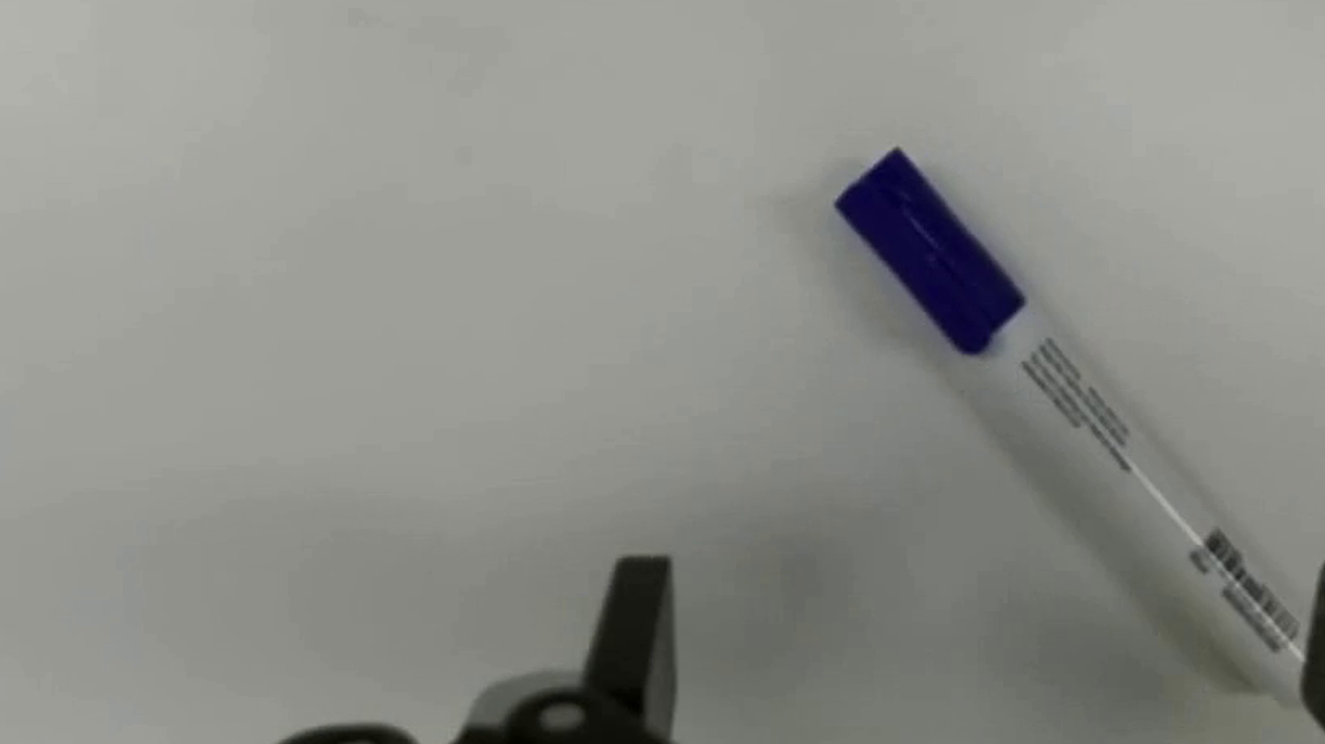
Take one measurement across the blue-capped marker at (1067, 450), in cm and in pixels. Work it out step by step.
Real span ≈ 2.1 cm
Edge pixels: (1035, 478), (1119, 406)
Span in the image = √((1119 - 1035)² + (478 - 406)²) = 111 px
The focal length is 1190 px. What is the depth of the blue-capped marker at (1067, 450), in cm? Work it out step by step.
Depth = focal length · real span / span in the image = 1190 · 2.1 / 111 = 22.5 cm
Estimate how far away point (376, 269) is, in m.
0.234
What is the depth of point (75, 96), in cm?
23.1
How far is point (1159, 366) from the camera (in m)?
0.229
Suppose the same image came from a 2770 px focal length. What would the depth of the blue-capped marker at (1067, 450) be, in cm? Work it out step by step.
Depth = focal length · real span / span in the image = 2770 · 2.1 / 111 = 52.4 cm
